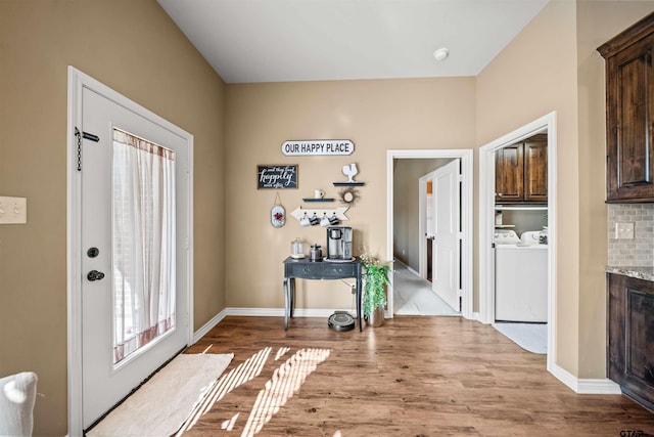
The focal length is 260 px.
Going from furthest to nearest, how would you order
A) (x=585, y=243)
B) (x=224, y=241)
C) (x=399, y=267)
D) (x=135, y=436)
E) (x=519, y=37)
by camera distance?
(x=399, y=267) → (x=224, y=241) → (x=519, y=37) → (x=585, y=243) → (x=135, y=436)

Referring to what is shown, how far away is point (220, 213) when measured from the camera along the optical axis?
3170 mm

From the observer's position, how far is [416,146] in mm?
3189

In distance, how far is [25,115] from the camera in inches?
48.0

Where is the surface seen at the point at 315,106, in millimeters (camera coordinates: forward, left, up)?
(3236, 148, 1405)

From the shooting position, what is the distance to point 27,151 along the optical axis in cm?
123

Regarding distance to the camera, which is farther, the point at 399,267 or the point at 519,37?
the point at 399,267

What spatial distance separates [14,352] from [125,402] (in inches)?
33.4

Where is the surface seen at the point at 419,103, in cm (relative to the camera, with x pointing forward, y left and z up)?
(318, -115, 142)

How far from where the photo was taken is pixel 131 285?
6.07ft

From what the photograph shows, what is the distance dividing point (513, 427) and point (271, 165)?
3.17 m

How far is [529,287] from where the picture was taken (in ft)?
9.79

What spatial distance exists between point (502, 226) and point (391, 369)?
2.55m

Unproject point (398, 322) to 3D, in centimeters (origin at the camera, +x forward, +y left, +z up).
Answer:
(308, -85, -125)

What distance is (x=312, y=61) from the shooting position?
2.86 metres

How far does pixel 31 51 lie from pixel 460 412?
3.13m

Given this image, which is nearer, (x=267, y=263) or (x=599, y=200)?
(x=599, y=200)

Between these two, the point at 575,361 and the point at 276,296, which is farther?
the point at 276,296

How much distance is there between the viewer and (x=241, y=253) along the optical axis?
3.30 m

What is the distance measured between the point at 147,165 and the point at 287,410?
2.06 metres

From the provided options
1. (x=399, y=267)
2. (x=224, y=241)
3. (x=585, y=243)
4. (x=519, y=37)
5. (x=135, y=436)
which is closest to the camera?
(x=135, y=436)

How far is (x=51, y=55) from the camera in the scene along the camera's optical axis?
133cm

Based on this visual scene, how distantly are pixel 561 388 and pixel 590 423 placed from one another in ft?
1.10
